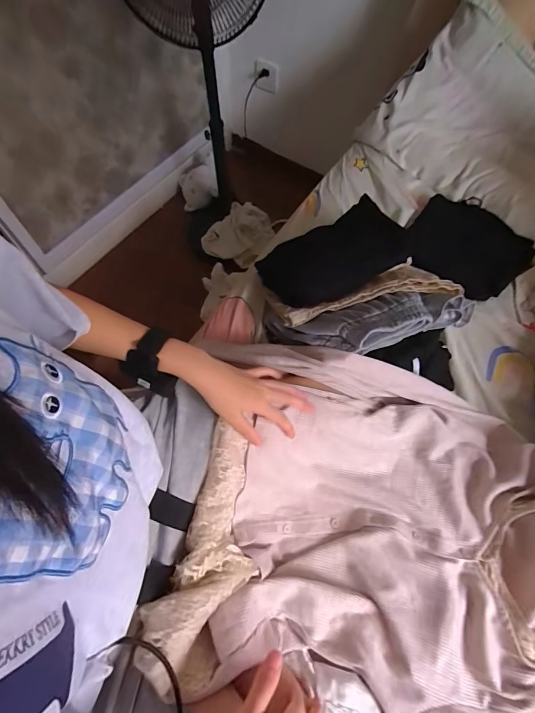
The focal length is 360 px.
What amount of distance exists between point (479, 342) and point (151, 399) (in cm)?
57.5

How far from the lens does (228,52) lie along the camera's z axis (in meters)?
1.121

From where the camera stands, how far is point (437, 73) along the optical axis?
764mm

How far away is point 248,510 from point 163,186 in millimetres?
1243

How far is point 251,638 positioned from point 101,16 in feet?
4.369

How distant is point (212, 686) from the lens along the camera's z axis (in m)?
0.365

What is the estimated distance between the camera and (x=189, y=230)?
4.421 ft

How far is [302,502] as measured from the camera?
1.736ft

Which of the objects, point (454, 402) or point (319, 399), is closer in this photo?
point (319, 399)

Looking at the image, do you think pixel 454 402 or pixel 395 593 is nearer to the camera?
pixel 395 593

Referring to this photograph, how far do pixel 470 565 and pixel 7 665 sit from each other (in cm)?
53.1

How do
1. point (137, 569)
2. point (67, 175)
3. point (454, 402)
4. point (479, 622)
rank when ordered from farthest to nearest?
point (67, 175), point (454, 402), point (479, 622), point (137, 569)

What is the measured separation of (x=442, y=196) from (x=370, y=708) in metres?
0.876

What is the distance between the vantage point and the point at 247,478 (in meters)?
0.476

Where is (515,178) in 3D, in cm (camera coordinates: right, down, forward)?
(51.1, -36.7, 74.3)

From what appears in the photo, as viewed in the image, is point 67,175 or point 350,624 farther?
point 67,175

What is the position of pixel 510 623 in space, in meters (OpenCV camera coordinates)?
(0.304, 0.334, 0.454)

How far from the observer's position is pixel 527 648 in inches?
17.54

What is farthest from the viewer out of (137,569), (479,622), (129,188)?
(129,188)

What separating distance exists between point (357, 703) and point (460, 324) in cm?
55.4

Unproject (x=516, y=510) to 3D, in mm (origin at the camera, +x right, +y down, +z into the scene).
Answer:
(344, 213, 501)

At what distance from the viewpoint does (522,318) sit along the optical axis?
2.293ft

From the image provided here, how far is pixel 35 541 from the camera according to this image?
0.638ft
